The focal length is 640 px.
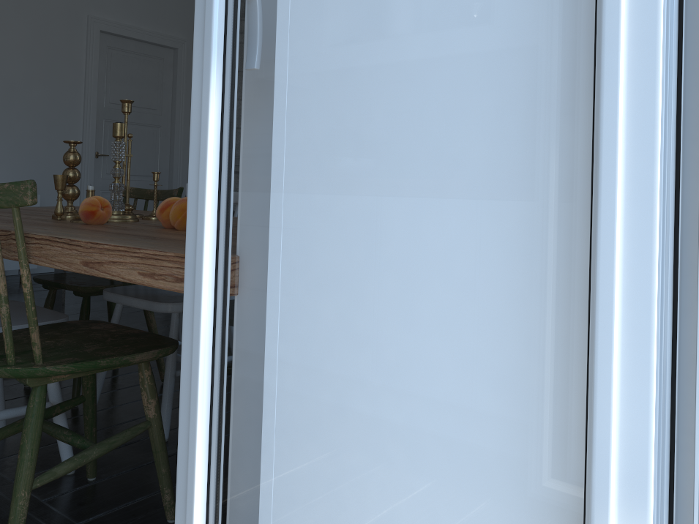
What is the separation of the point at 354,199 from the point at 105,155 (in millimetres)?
10433

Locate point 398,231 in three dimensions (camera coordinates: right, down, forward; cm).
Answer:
(127, -79, 1668)

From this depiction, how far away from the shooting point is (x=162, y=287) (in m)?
1.06

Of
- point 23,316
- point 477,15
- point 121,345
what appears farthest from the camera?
point 477,15

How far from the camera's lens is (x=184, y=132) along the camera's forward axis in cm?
706

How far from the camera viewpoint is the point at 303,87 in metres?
15.7

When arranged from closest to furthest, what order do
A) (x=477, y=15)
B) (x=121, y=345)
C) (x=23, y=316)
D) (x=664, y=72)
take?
(x=664, y=72)
(x=121, y=345)
(x=23, y=316)
(x=477, y=15)

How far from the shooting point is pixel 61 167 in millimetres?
6030

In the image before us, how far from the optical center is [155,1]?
21.6 feet

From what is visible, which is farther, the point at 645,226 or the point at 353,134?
the point at 353,134

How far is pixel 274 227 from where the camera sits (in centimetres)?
1585

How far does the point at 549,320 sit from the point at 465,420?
3.24 meters

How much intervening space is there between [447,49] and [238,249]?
730cm

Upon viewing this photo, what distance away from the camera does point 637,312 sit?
49 cm

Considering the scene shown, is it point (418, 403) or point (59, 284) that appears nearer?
point (59, 284)

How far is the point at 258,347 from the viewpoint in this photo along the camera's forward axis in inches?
608

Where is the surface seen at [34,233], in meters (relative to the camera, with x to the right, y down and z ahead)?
(-0.64, -0.06, 1.33)

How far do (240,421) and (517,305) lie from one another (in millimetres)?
7292

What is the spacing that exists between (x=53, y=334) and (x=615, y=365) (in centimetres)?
151

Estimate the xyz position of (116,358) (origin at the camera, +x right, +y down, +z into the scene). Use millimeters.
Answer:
(-513, 209, 1466)

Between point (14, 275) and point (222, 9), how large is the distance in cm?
578

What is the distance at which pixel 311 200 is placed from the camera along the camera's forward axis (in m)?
16.2

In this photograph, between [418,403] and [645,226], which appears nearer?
[645,226]
